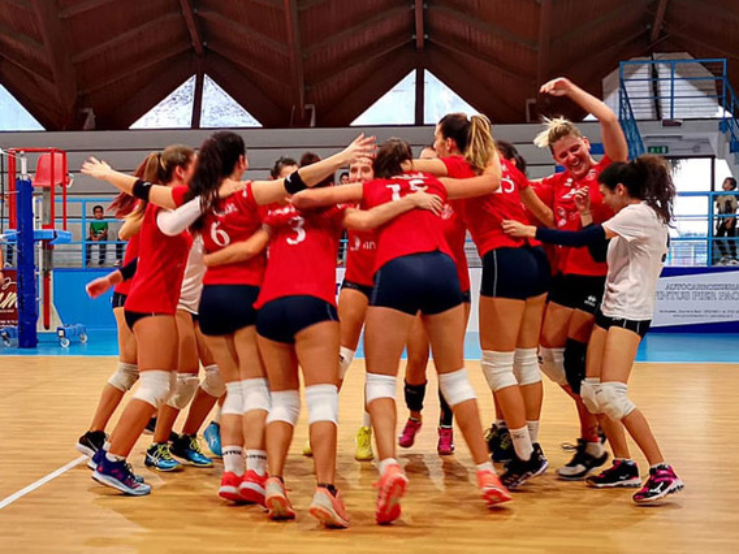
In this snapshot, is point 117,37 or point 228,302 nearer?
point 228,302

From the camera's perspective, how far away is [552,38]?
59.4 ft

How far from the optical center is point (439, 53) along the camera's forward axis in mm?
20049

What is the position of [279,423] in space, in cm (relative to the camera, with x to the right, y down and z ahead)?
(-41, 67, 377)

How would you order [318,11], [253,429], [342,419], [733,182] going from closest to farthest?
1. [253,429]
2. [342,419]
3. [733,182]
4. [318,11]

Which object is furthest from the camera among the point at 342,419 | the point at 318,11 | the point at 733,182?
the point at 318,11

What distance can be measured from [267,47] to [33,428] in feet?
48.3

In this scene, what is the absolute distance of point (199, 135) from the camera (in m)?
19.5

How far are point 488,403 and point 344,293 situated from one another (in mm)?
2343

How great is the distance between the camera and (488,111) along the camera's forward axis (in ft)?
65.4

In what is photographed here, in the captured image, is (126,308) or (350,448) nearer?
(126,308)

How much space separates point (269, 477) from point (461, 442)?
2082 mm

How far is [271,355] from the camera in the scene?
12.5 feet

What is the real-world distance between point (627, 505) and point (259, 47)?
17091 millimetres

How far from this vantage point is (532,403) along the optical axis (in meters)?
4.54

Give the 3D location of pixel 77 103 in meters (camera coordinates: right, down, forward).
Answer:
(-7.10, -4.22, 20.14)

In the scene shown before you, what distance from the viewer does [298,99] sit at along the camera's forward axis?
1980 centimetres

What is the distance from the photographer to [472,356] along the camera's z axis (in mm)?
9939

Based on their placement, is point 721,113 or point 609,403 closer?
point 609,403

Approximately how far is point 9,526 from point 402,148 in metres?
2.51

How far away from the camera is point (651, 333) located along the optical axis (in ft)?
40.5

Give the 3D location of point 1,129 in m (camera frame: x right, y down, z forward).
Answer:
(-9.12, -3.66, 20.58)

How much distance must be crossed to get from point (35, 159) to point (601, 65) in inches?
530
